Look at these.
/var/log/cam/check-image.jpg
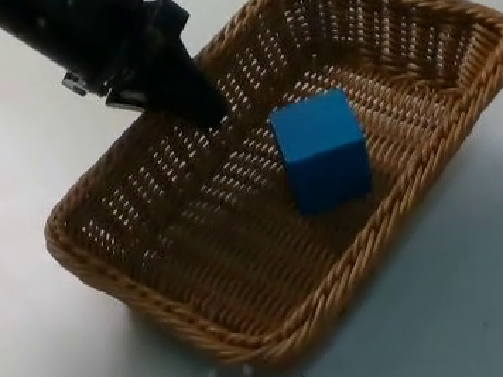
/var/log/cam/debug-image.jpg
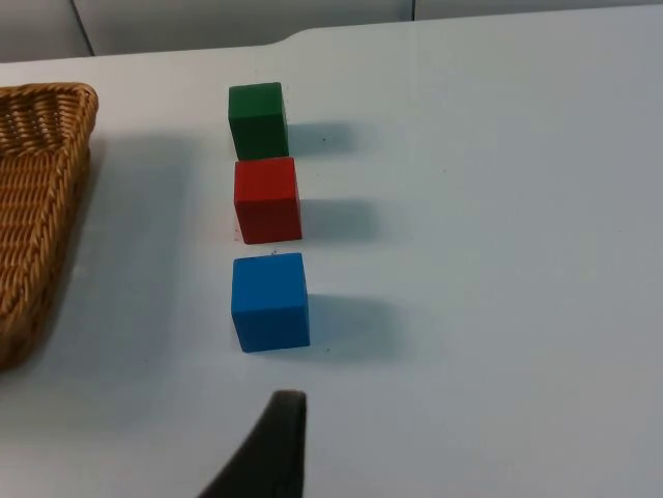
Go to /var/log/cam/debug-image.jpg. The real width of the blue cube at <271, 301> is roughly 4.9cm.
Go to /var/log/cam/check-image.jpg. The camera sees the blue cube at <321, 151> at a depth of 54.3cm.
